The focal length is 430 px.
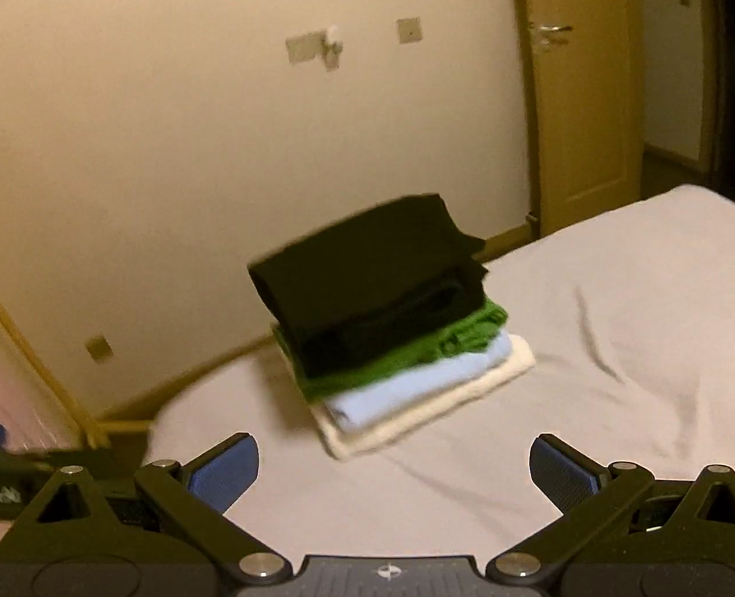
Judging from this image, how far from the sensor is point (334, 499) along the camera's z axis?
49.5 centimetres

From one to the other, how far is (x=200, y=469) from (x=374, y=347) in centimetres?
42.2

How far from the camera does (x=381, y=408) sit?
20.97 inches

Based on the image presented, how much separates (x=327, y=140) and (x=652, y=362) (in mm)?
1140

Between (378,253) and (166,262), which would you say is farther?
(166,262)

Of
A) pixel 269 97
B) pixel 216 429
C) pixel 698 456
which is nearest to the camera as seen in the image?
pixel 698 456

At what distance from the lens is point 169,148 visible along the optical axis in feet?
3.752

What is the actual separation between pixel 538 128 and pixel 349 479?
1.502 meters

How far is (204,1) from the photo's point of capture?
3.076 feet

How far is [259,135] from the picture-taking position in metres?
1.239

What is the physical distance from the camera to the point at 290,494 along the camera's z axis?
508 mm

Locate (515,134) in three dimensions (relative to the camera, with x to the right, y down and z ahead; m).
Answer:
(0.578, -0.671, 1.582)

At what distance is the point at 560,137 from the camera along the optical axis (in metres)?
1.541

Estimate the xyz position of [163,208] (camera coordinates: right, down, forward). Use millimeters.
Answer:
(-638, -292, 1235)

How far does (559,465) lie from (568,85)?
69.10 inches

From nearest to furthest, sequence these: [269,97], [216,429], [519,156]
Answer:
[216,429] → [269,97] → [519,156]

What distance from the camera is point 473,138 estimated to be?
153.0cm

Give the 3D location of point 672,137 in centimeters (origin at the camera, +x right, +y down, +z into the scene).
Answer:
(191.7, -111.2, 214.8)

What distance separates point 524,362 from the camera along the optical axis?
1.988 feet

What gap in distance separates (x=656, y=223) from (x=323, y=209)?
1.037 metres

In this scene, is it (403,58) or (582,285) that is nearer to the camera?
(582,285)

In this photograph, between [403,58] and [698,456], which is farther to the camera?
[403,58]

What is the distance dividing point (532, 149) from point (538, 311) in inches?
47.71
